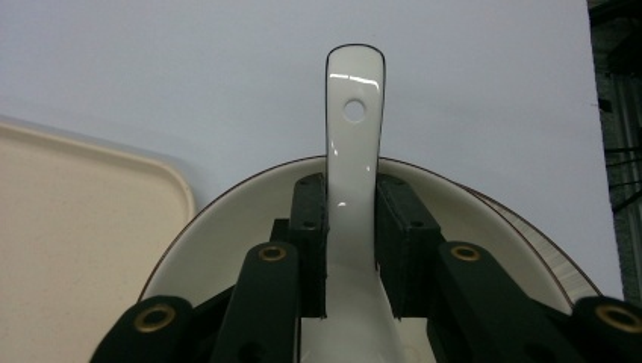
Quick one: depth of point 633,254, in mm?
About 709 mm

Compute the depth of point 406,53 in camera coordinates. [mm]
About 215 mm

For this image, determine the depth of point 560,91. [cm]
About 20.2 cm

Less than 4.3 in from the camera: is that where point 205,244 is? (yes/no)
Yes

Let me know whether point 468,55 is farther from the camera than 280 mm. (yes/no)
No

